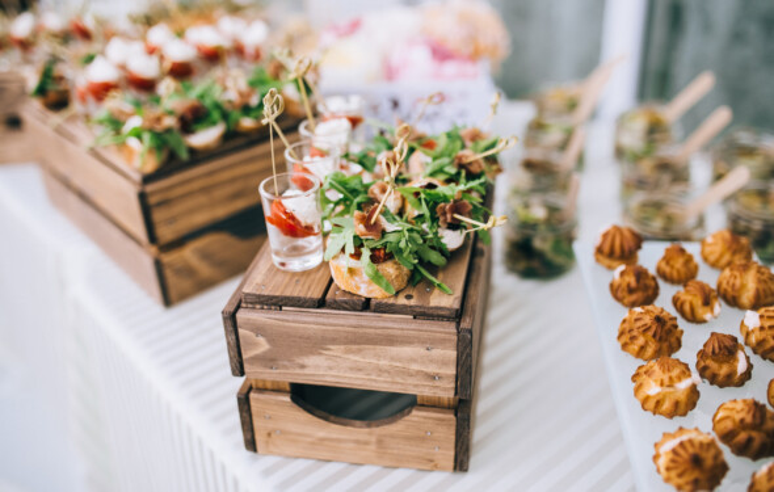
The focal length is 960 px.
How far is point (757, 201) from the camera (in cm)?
83.9
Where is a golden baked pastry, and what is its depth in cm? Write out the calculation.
Location: (650, 333)
Edge pixels: (618, 329), (681, 336)
Apparent size = √((681 − 618)² + (336 − 329)²) = 63 px
True size ≈ 4.2 cm
Distance from the camera = focal length × true size / apparent size = 960 × 4.2 / 63 = 64.0 cm
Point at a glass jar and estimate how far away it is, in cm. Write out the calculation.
Location: (539, 235)
Edge pixels: (537, 192), (541, 277)
Apparent size = √((541 − 537)² + (277 − 192)²) = 85 px
True size ≈ 7.3 cm
Distance from the camera = focal length × true size / apparent size = 960 × 7.3 / 85 = 82.4 cm
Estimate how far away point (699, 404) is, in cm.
60.7
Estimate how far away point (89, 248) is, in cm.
91.4
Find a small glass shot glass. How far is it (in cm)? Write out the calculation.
Location: (293, 219)
Edge pixels: (287, 173), (299, 270)
Apparent size = √((299 − 287)² + (270 − 173)²) = 98 px
True size ≈ 6.5 cm
Distance from the camera = focal length × true size / apparent size = 960 × 6.5 / 98 = 63.7 cm
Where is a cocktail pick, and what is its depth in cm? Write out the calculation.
Location: (269, 120)
Edge pixels: (272, 88), (278, 193)
Apparent size = √((278 − 272)² + (193 − 88)²) = 105 px
True size ≈ 6.8 cm
Distance from the camera = focal length × true size / apparent size = 960 × 6.8 / 105 = 62.2 cm
